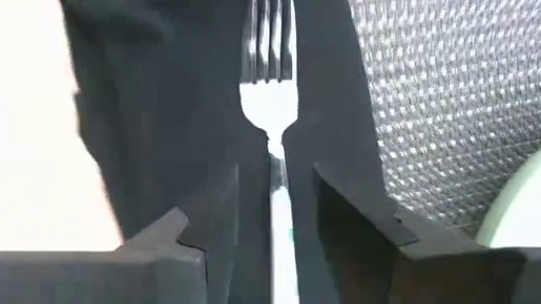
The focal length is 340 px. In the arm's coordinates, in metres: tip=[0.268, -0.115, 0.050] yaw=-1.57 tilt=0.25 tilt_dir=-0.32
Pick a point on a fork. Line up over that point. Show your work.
Fork: at (271, 106)
Spot straight below the gripper: (257, 146)
Offset right in the image ~ 0.007 m
Offset up in the image ~ 0.019 m
Image right, in the arm's axes = (cos(yaw), sin(yaw)) = (cos(-1.57), sin(-1.57)) = (0.001, -1.000)
Image up, in the arm's axes = (-sin(yaw), cos(yaw)) = (1.000, 0.001)
Move = offset right * image right + offset up * image up = 0.007 * (0.001, -1.000) + 0.019 * (1.000, 0.001) = (0.019, -0.007) m
Goal = tip + move = (0.268, -0.115) + (0.019, -0.007) = (0.287, -0.122) m
Distance to move = sqrt(0.019**2 + (-0.007)**2) = 0.02025 m
Already lined up (within 0.02 m)? 0.02025 >= 0.02, so no
